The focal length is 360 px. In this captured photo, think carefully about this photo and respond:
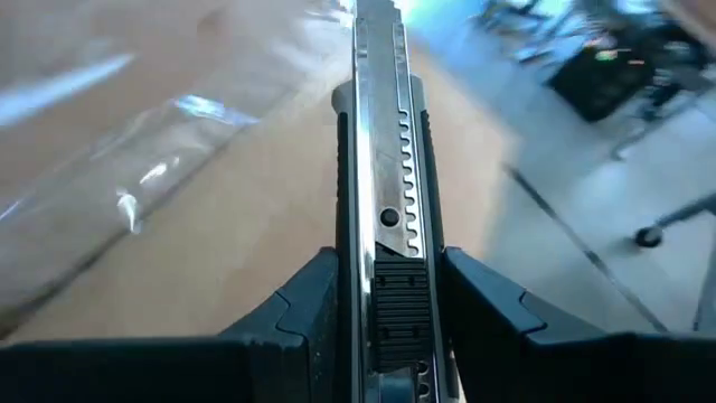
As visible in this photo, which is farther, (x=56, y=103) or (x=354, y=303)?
(x=56, y=103)

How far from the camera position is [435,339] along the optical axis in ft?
0.285

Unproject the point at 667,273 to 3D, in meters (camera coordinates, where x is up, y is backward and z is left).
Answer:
(-0.416, -2.064, -1.780)

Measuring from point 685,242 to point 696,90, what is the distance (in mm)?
956

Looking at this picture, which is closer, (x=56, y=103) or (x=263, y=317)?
(x=263, y=317)

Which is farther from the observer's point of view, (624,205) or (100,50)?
(624,205)

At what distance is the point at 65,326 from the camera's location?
0.260 m

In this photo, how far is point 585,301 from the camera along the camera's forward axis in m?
1.707

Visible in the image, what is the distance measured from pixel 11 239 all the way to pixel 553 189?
7.467 feet

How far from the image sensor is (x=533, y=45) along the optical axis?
2.909 meters

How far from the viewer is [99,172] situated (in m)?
0.328

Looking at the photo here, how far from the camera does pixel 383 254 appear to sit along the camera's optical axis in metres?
0.095

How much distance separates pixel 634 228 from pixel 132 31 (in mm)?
2647

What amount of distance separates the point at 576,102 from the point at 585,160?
534mm

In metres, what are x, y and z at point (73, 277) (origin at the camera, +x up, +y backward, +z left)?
(-0.059, -0.278, 0.222)

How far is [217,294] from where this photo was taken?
0.313 meters

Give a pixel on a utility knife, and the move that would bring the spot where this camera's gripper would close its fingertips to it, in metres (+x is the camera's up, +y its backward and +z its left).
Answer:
[378,190], offset (0.022, 0.006, 0.005)

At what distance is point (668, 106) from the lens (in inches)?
90.19
